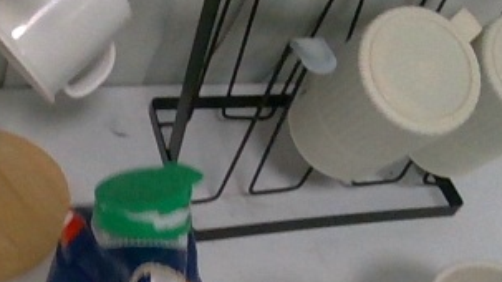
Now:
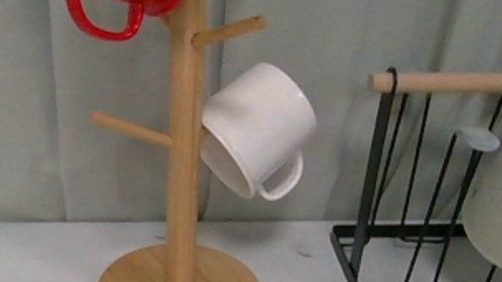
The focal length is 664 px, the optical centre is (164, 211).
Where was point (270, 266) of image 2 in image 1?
[79, 151]
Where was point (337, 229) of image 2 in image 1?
[156, 103]
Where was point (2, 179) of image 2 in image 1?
out of view
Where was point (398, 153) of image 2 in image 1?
[229, 19]
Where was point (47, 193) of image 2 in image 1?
out of view
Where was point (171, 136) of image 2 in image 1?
out of view
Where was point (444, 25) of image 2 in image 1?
out of view
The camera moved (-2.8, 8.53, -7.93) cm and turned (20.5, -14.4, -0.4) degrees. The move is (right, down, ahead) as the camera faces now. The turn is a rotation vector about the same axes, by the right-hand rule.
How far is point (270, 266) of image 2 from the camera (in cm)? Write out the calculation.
Same point in image 1: (79, 151)
Lens distortion: small
With the camera's turn undone = (79, 151) rotated by (-20.5, 14.4, 0.4) degrees = (248, 394)
Disparity in y = 394 - 266 = 128 px
Pixels from centre = 394 - 211 = 183 px
Depth = (focal length · move down - pixels from centre · move ahead) / disparity = (664 · 8.53 - 183 · (-7.93)) / 128 = (5663.92 - (-1451.19)) / 128 = 7115.11 / 128 = 55.6 cm
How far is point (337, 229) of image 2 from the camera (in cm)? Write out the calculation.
Same point in image 1: (156, 103)
Lens distortion: small
With the camera's turn undone = (156, 103) rotated by (-20.5, 14.4, 0.4) degrees = (328, 345)
Disparity in y = 345 - 229 = 116 px
Pixels from centre = 345 - 211 = 134 px
Depth = (focal length · move down - pixels from centre · move ahead) / disparity = (664 · 8.53 - 134 · (-7.93)) / 116 = (5663.92 - (-1062.62)) / 116 = 6726.54 / 116 = 58.0 cm
